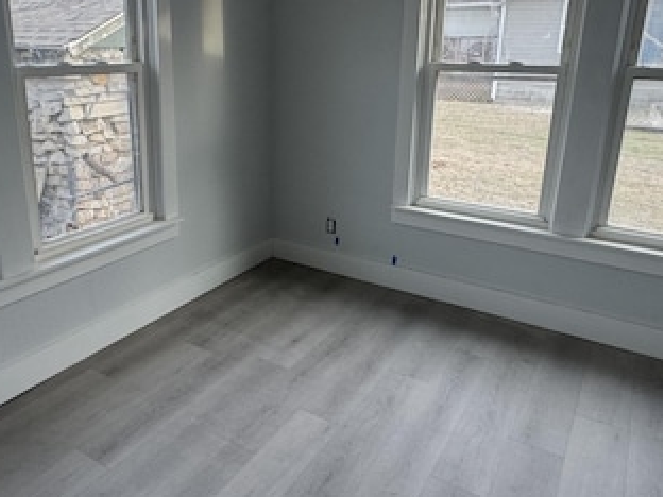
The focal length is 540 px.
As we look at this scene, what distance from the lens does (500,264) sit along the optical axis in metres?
3.05

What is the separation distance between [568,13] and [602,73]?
331mm

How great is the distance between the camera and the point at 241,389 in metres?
2.38

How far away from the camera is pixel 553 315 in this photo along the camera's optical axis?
9.81ft

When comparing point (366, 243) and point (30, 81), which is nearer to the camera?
point (30, 81)

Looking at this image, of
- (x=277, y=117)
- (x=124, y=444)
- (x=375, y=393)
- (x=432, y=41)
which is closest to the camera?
(x=124, y=444)

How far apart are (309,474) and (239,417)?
40 centimetres

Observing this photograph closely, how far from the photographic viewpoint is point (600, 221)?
2.82 meters

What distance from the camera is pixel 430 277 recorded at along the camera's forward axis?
10.7 feet

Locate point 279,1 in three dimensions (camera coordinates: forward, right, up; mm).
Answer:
(3181, -335, 1537)

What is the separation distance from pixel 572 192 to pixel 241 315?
1.81 metres

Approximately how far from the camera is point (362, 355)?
106 inches

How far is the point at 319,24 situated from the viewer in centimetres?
311

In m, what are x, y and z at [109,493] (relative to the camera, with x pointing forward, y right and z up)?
(1.80, -0.75, -0.81)

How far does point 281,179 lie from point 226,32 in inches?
41.1

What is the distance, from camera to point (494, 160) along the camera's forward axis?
2987mm

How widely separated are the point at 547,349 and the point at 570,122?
3.65ft

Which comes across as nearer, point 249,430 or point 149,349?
point 249,430

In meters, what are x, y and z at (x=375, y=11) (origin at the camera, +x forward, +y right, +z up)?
(2.93, 0.23, 1.33)

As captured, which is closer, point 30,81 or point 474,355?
point 30,81

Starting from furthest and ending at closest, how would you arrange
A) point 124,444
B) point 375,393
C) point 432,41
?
point 432,41 > point 375,393 > point 124,444

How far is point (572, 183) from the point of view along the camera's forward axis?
2738mm

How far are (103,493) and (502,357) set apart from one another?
186 centimetres
